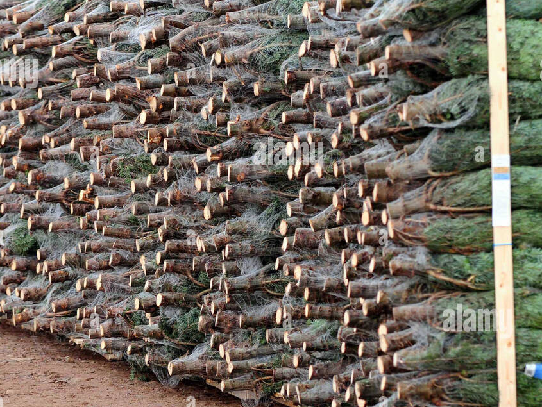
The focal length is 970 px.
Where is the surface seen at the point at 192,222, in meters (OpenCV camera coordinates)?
(-0.62, 0.15, 7.74)

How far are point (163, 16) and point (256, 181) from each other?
1619 mm

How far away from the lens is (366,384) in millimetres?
5869

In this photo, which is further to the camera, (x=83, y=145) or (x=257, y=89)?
(x=83, y=145)

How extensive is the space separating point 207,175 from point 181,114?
652 mm

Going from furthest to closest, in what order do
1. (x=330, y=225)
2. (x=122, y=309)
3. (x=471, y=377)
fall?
(x=122, y=309) → (x=330, y=225) → (x=471, y=377)

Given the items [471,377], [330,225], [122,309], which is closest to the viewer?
[471,377]

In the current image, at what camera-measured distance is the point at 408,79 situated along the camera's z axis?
17.6 ft

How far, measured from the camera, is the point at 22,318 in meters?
9.84

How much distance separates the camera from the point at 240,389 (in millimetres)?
7370

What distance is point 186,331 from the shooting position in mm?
7957

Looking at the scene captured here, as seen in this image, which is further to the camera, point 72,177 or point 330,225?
point 72,177

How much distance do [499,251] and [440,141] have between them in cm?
66

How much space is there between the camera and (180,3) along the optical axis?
7.42m

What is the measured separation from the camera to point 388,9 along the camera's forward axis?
5.19 meters

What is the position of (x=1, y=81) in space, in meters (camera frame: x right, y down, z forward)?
(-2.64, -1.20, 9.56)

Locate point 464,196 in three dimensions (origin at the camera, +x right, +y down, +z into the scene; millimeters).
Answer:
(1017, -37, 5112)

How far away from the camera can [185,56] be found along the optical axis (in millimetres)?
7566

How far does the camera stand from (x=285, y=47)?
6811 millimetres

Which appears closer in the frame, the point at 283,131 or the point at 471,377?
the point at 471,377

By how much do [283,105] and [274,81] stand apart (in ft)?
0.61

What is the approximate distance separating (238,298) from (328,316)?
100 centimetres

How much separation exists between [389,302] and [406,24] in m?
1.61
